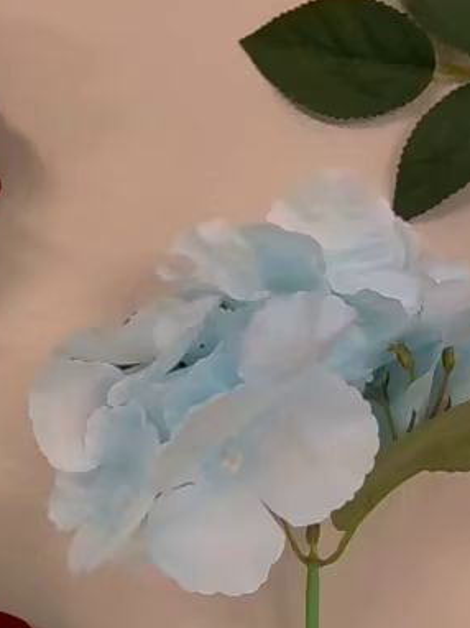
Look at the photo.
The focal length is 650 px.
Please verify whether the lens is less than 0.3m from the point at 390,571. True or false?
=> True.
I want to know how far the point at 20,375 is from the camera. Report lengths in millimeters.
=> 270mm.
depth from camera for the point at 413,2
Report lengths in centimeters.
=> 25.7cm.
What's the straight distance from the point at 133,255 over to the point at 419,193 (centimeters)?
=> 11.4cm.
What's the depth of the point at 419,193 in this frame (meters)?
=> 0.247m.
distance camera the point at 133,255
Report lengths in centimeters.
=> 26.9cm.
